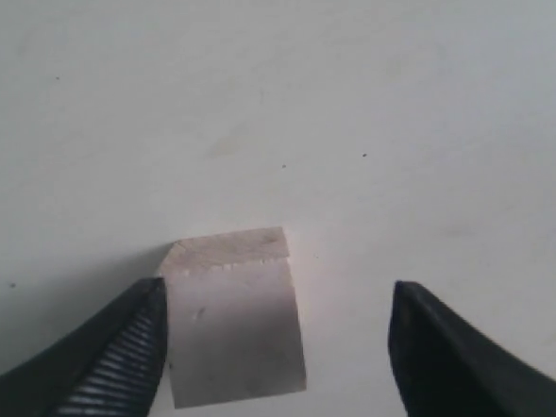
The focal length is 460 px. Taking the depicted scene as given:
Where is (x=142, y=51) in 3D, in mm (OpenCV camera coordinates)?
(-46, -53, 156)

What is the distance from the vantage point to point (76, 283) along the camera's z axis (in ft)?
0.551

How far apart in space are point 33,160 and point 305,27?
0.103 m

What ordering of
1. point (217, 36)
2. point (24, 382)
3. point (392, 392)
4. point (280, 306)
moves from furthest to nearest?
1. point (392, 392)
2. point (217, 36)
3. point (280, 306)
4. point (24, 382)

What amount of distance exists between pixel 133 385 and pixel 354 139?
10.7cm

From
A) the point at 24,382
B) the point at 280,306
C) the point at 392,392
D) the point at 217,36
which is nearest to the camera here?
the point at 24,382

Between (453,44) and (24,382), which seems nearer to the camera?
(24,382)

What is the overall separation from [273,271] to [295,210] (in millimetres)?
41

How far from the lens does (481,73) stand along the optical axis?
16.4 cm

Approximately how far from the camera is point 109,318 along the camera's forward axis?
0.307ft

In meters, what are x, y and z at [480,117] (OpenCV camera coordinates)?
(0.073, -0.033, 0.167)

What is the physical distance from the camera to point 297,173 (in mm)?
166

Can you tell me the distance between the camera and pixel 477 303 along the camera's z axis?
0.586ft

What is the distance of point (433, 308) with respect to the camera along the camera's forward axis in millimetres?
101

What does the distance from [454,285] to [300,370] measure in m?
0.075

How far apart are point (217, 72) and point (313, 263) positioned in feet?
0.251

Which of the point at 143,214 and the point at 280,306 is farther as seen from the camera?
the point at 143,214

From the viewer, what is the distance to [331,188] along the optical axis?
16.8 cm

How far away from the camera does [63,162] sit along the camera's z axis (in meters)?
0.160

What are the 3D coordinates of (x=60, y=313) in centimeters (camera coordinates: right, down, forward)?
(-7.8, 3.8, 16.9)

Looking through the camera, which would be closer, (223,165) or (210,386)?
(210,386)

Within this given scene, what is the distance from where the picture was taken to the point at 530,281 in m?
0.179
